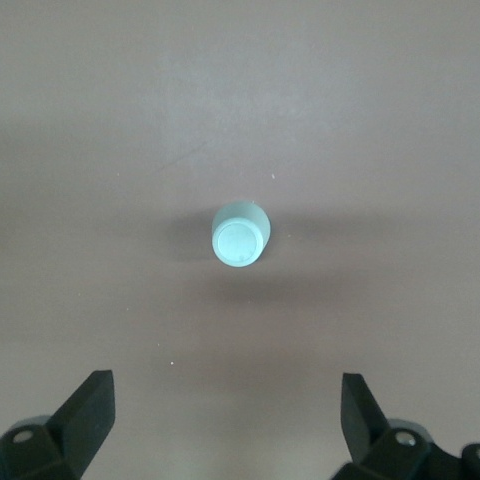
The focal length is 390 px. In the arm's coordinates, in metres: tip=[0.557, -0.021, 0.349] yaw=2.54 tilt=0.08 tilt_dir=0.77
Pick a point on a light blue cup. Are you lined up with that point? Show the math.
Light blue cup: at (240, 224)
Spot straight below the gripper: (248, 249)
Offset right in the image ≈ -0.009 m
Offset up in the image ≈ 0.029 m
Image right, in the arm's axes = (cos(yaw), sin(yaw)) = (cos(2.54), sin(2.54)) = (-0.824, 0.566)
Image up, in the arm's axes = (-sin(yaw), cos(yaw)) = (-0.566, -0.824)
Move = offset right * image right + offset up * image up = -0.009 * (-0.824, 0.566) + 0.029 * (-0.566, -0.824) = (-0.009, -0.029) m
Goal = tip + move = (0.557, -0.021) + (-0.009, -0.029) = (0.548, -0.050) m
Length of the move = sqrt((-0.009)^2 + (-0.029)^2) = 0.030 m
Lined up (within 0.02 m)? 0.030 >= 0.02, so no
